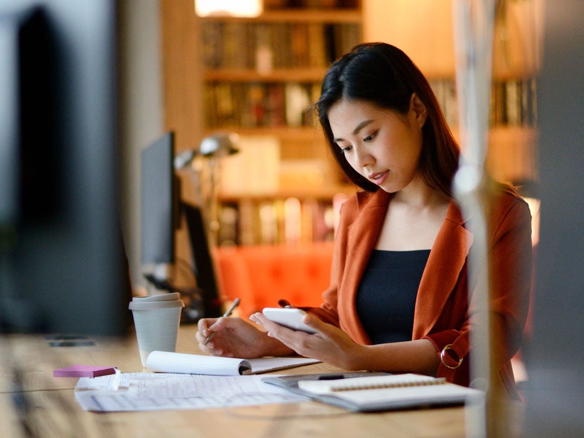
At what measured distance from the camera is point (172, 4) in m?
3.50

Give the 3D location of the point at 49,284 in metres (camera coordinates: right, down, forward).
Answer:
(-0.19, 0.05, 0.57)

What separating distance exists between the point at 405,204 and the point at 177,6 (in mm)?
2153

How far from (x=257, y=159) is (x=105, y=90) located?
3.58 metres

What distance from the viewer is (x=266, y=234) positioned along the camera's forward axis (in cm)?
415

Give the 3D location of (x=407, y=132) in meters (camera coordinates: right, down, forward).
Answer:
(0.25, -0.19, 1.62)

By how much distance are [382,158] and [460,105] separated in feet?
3.56

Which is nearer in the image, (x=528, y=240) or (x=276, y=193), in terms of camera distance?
(x=528, y=240)

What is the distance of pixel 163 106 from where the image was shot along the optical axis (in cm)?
349

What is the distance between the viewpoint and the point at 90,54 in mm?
505

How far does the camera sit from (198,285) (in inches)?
93.3

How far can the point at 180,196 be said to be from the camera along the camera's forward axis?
2.45 m

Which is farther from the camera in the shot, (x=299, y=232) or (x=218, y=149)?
(x=299, y=232)

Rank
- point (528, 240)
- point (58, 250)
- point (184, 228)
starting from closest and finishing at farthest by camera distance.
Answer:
1. point (58, 250)
2. point (528, 240)
3. point (184, 228)

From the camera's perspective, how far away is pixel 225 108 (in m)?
4.09

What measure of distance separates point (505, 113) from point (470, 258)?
971 millimetres

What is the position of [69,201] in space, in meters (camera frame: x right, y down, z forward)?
(-0.16, -0.01, 0.53)

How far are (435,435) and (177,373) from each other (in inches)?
22.1

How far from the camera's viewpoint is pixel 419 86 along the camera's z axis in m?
1.64

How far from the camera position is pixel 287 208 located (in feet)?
13.7

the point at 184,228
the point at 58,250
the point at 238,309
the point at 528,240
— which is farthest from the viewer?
the point at 184,228

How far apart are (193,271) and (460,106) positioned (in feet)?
6.28

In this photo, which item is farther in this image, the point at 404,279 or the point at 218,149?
the point at 218,149
